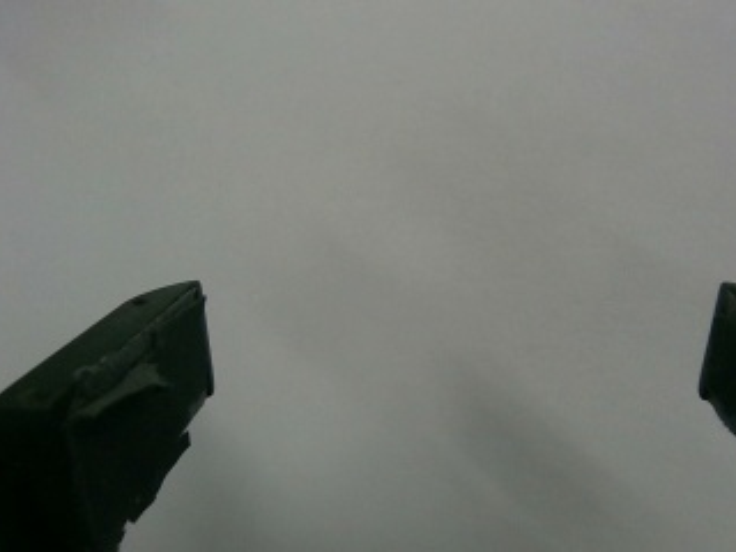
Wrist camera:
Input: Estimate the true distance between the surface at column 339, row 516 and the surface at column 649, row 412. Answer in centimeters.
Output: 10.0 cm
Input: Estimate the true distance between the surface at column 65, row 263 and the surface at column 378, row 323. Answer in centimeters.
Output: 12.2 cm
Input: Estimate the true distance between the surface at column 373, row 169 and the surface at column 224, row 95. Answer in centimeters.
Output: 7.9 cm
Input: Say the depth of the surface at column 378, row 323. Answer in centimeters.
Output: 17.1 cm
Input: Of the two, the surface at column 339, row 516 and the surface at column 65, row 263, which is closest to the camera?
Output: the surface at column 339, row 516
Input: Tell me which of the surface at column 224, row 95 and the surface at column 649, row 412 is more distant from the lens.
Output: the surface at column 224, row 95
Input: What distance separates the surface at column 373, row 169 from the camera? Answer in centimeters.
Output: 19.7 cm
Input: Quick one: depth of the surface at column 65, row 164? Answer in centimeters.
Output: 21.7 cm
